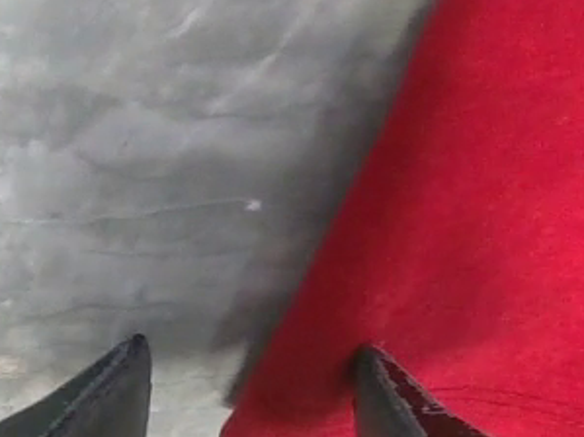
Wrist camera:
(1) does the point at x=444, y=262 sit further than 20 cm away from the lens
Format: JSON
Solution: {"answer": false}
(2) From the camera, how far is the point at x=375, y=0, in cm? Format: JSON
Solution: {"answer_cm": 11.8}
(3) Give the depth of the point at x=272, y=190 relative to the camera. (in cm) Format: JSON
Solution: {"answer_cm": 13.5}
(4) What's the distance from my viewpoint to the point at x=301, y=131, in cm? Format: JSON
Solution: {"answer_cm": 12.9}
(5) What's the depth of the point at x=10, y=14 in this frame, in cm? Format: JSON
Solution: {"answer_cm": 10.6}
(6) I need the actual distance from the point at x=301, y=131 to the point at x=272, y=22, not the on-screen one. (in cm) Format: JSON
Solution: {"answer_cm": 2.0}
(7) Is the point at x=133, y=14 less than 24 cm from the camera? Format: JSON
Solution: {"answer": true}
